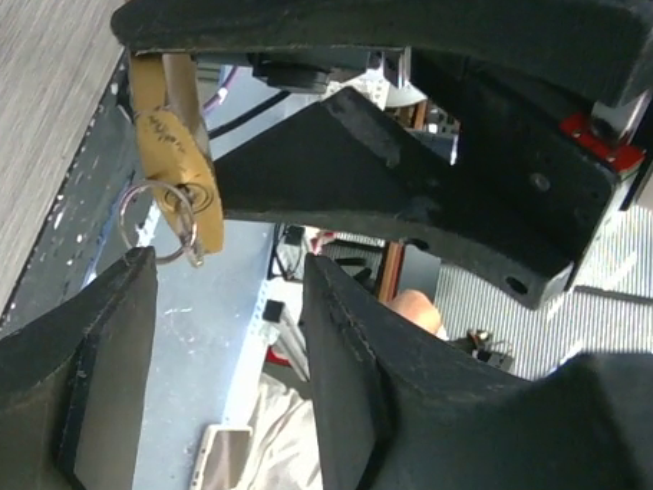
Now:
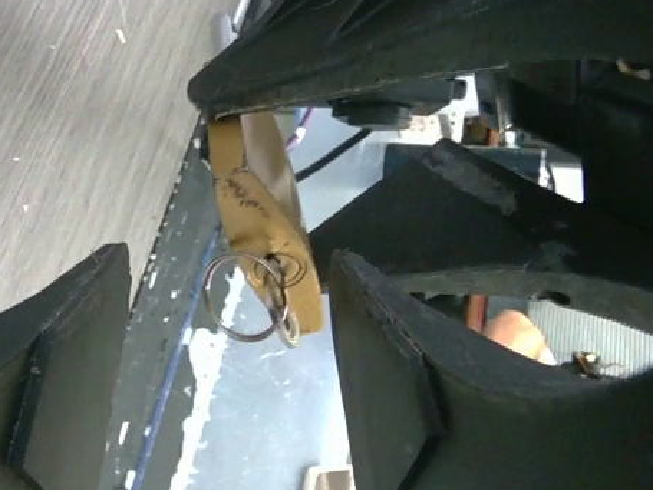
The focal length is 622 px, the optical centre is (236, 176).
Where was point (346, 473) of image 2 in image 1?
[246, 434]
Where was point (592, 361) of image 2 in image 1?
[484, 338]
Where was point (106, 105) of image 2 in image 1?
[19, 35]
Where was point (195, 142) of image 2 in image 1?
[113, 87]
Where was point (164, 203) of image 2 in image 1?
[75, 144]
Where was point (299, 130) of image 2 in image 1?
[221, 90]
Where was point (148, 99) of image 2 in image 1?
[65, 36]
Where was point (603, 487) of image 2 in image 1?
on the gripper
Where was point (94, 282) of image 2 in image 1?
on the gripper
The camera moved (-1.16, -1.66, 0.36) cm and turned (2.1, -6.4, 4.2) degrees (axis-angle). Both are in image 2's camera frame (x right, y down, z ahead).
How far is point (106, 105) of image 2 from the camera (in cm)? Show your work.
In image 1: (19, 35)
Lens distortion: small
Corrected for the turn = (19, 35) rotated by (-2.1, 6.4, -4.2) degrees = (87, 76)
Shift in y = 76 - 105 = -29 px
Pixels from centre = 76 - 176 = -100 px
Depth = (focal length · move down - pixels from centre · move ahead) / shift = (622 · (-1.66) - (-100) · 0.36) / (-29) = (-1032.52 - (-36)) / (-29) = -996.52 / (-29) = 34.4 cm
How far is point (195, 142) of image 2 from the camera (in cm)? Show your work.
In image 1: (113, 87)
Lens distortion: small
Corrected for the turn = (113, 87) rotated by (-2.1, 6.4, -4.2) degrees = (179, 118)
Shift in y = 118 - 142 = -24 px
Pixels from centre = 118 - 176 = -58 px
Depth = (focal length · move down - pixels from centre · move ahead) / shift = (622 · (-1.66) - (-58) · 0.36) / (-24) = (-1032.52 - (-20.88)) / (-24) = -1011.64 / (-24) = 42.2 cm
